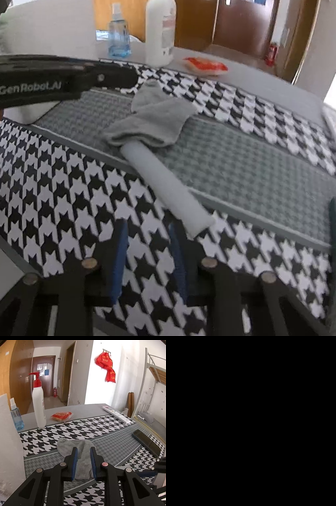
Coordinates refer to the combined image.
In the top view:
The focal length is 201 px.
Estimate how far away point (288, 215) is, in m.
0.155
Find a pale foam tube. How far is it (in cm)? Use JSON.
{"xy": [164, 186], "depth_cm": 16.6}
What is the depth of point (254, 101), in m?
0.280
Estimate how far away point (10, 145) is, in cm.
21.0
